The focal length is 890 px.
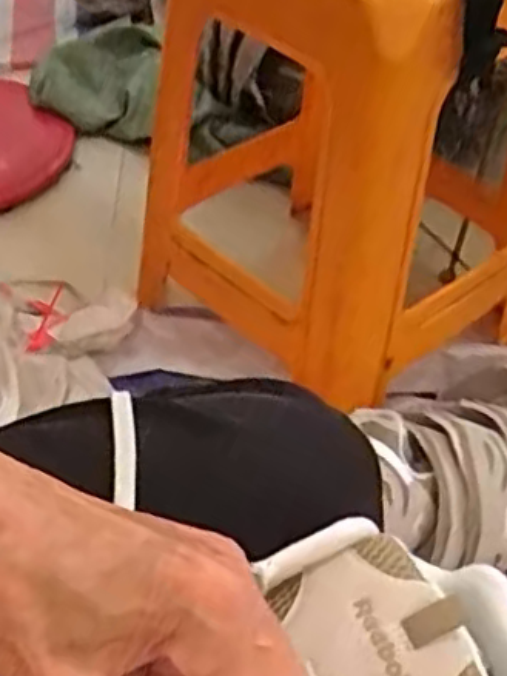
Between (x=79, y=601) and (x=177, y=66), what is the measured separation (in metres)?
0.75

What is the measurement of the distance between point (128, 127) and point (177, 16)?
1.623 ft

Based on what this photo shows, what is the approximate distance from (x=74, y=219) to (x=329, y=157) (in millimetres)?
502

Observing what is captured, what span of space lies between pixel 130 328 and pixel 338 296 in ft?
0.97

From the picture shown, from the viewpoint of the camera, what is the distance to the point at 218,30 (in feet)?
4.21

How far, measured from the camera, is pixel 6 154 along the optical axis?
1332 mm

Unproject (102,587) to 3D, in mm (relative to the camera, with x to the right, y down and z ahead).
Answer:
(-42, 70, 242)

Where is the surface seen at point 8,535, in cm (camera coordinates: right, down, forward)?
(-6.8, 5.5, 24.2)

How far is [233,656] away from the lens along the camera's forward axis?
248 millimetres

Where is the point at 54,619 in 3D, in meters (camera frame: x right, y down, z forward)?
(-0.055, 0.078, 0.237)

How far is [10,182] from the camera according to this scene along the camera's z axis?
4.294ft

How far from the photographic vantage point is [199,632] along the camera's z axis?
0.801 feet

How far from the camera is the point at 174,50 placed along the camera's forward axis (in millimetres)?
899

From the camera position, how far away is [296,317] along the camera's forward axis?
91.7 cm

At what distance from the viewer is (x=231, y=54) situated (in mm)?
1282

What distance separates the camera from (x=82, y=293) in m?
1.11

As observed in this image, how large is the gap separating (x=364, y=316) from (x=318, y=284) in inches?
2.26
